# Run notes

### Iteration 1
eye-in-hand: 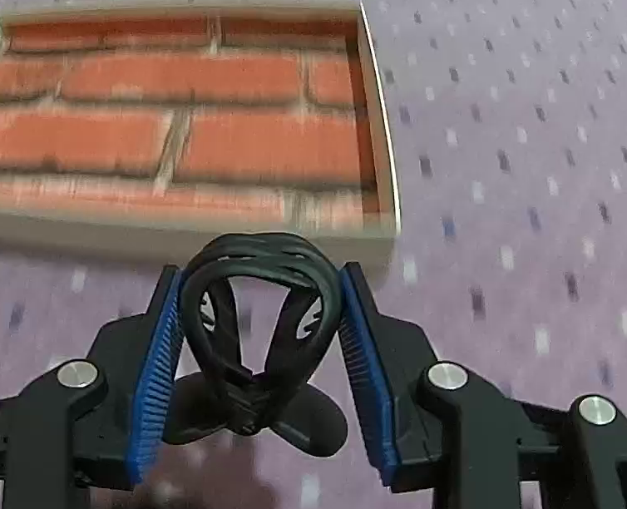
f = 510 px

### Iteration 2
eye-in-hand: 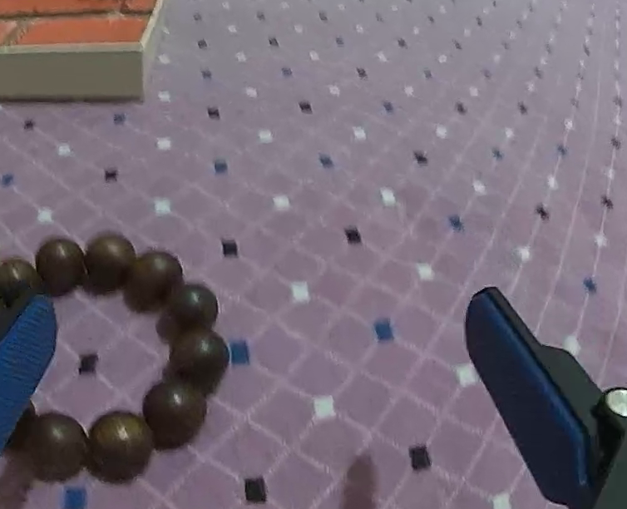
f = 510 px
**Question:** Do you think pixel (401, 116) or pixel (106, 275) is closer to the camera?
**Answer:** pixel (106, 275)

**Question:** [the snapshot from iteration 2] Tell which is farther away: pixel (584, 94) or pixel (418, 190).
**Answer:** pixel (584, 94)

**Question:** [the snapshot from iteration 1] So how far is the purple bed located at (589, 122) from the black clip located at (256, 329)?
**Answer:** 28.7 cm

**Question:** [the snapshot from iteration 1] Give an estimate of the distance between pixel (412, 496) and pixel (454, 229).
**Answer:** 14.1 cm

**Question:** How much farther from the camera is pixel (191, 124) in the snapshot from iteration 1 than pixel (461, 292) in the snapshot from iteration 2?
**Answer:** 10.6 cm

